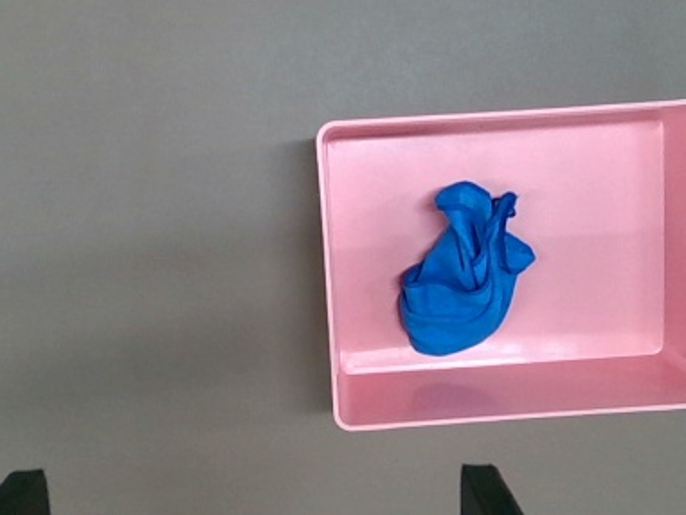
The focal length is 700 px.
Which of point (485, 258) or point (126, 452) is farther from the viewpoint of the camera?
point (126, 452)

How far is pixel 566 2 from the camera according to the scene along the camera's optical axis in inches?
23.71

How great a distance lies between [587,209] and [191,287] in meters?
0.363

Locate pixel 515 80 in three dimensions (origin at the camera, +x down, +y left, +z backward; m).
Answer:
(-0.156, -0.151, -0.612)

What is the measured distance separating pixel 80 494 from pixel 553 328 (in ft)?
1.542

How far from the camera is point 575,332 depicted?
0.655 metres

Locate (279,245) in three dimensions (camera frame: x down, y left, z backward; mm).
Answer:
(-11, 57, -625)

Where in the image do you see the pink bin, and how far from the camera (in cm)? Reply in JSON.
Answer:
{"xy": [352, 260], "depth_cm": 63.0}

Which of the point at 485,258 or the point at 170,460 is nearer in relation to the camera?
the point at 485,258

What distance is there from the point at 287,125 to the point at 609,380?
1.162 feet

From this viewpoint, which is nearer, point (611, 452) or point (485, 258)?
point (485, 258)

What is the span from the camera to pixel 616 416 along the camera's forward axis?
2.203 ft

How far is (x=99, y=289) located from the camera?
62.2 centimetres

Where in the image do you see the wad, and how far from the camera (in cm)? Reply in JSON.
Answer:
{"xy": [460, 274], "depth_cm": 59.5}

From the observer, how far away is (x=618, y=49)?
0.612m

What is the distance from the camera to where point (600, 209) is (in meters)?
0.636

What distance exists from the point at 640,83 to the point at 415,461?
1.306ft

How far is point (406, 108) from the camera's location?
0.611m

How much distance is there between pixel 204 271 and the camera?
0.625 meters
